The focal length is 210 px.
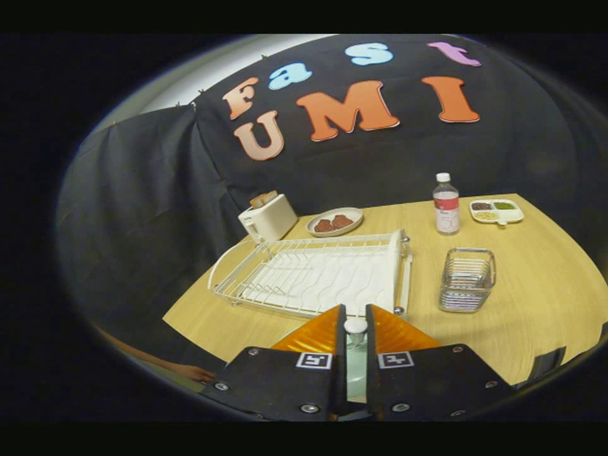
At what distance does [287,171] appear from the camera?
0.945 metres

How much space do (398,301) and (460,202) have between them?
480 mm

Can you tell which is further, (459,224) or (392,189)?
(392,189)

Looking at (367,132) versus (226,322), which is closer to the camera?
(226,322)

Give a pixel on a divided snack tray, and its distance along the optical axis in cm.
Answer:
(496, 211), 38.2 cm

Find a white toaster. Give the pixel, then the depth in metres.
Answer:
(268, 217), 0.709 metres

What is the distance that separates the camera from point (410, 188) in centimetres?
70.7

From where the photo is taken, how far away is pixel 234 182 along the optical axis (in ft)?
3.745

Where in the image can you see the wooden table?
(546, 304)

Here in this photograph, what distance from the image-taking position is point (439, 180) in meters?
0.376

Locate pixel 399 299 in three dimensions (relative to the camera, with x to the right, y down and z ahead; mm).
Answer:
(163, 145, 315)

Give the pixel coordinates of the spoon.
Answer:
[355, 327]

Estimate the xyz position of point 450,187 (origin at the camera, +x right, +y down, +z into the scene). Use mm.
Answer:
(316, -110, 367)

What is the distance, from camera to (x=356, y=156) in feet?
2.456

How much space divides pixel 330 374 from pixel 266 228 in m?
0.676

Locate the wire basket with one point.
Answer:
(467, 280)

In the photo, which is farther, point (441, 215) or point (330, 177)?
point (330, 177)

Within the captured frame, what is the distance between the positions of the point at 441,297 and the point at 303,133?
830mm

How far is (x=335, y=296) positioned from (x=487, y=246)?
36.0 cm

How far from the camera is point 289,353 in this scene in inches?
2.94

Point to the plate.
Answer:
(353,373)

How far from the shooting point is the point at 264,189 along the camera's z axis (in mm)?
1073

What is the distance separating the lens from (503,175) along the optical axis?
474mm
